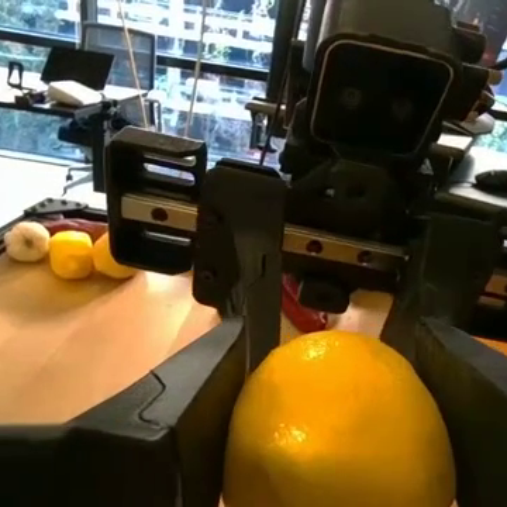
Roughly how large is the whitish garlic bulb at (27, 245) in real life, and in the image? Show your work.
Actual span ≈ 4.5 cm
Endpoints: (27, 221), (27, 261)
Span in pixels = 261 - 221 = 40 px
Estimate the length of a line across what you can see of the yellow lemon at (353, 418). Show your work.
Actual span ≈ 3.7 cm
Endpoints: (233, 418), (441, 418)
Span in pixels = 441 - 233 = 208 px
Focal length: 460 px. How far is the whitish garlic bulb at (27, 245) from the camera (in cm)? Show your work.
Distance from the camera = focal length · actual span / span in pixels = 460 · 4.5 / 40 = 51.8 cm
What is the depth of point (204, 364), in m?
0.079
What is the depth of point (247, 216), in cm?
15.4
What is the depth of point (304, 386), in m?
0.080
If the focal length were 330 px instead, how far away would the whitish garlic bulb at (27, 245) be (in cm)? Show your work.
Distance from the camera = focal length · actual span / span in pixels = 330 · 4.5 / 40 = 37.1 cm
